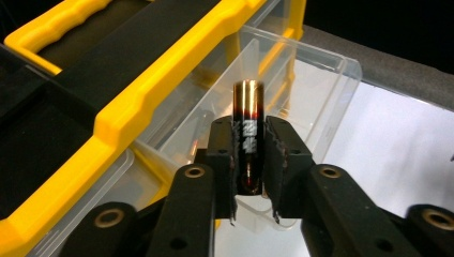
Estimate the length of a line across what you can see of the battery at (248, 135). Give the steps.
True size ≈ 4.4 cm
Opposite edges: (247, 80), (251, 194)
Size in the image = √((251 - 247)² + (194 - 80)²) = 114 px
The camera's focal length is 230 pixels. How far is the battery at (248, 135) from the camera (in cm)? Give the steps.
Distance = focal length · true size / size in the image = 230 · 4.4 / 114 = 8.9 cm
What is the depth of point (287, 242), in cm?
35.9
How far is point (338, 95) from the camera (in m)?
0.14
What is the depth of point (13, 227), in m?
0.10
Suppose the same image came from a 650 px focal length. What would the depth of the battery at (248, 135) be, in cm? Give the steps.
Distance = focal length · true size / size in the image = 650 · 4.4 / 114 = 25.1 cm
